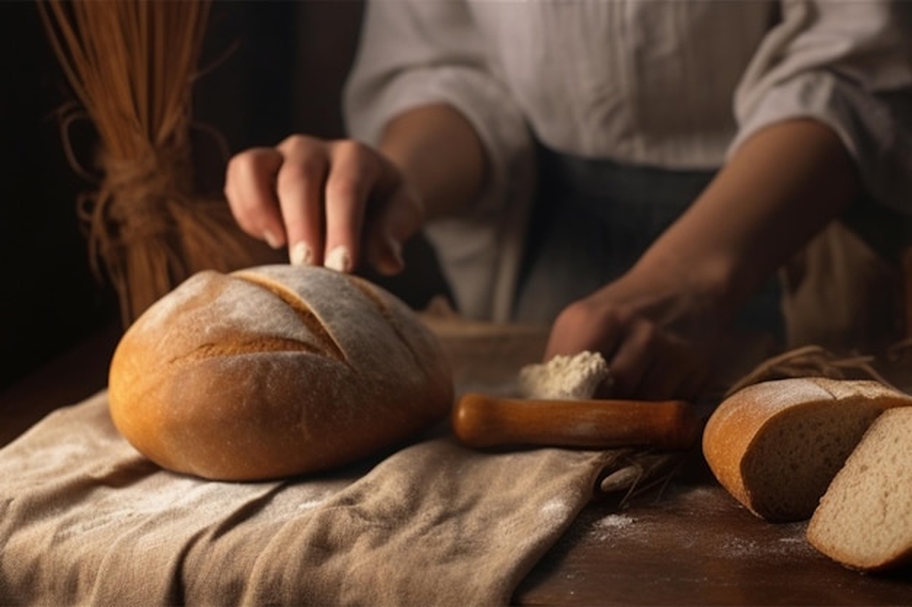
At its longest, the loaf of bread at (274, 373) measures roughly twenty-three centimetres.
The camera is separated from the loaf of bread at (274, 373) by one hundred forty-six centimetres.
